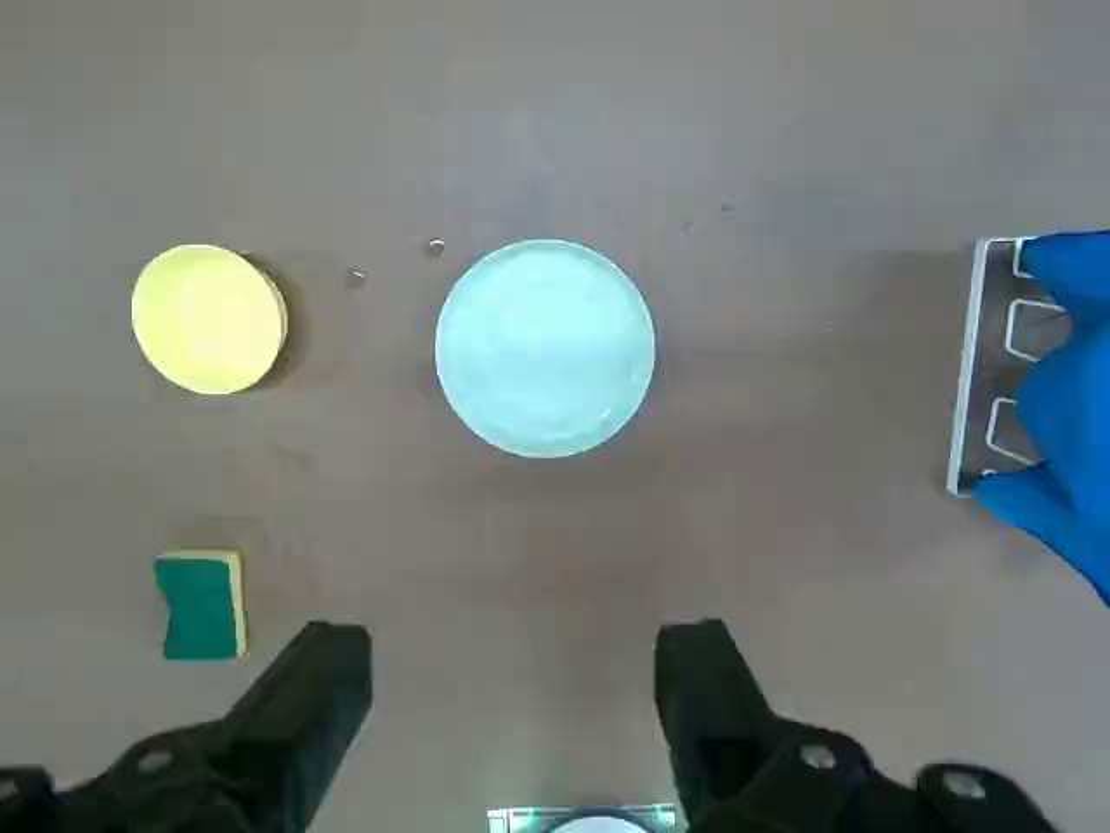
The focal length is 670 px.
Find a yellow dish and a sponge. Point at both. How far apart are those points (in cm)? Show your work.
Yellow dish: pixel (210, 325), depth ≈ 56.9 cm
Sponge: pixel (198, 580), depth ≈ 60.7 cm
Gap across the image ≈ 22.9 cm
Depth gap = 60.7 − 56.9 = 3.8 cm
Straight-line distance = √(gap across the image² + depth gap²) = √(22.9² + 3.8²) = 23.2 cm
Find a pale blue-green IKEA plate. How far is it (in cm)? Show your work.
Location: (545, 334)
Edge pixels: (436, 348), (654, 348)
Size in the image = 654 − 436 = 218 px
Actual size ≈ 18.3 cm
Depth = focal length × actual size ÷ size in the image = 670 × 18.3 ÷ 218 = 56.2 cm
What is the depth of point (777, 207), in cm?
54.9
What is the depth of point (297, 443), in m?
0.603
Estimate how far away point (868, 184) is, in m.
0.544
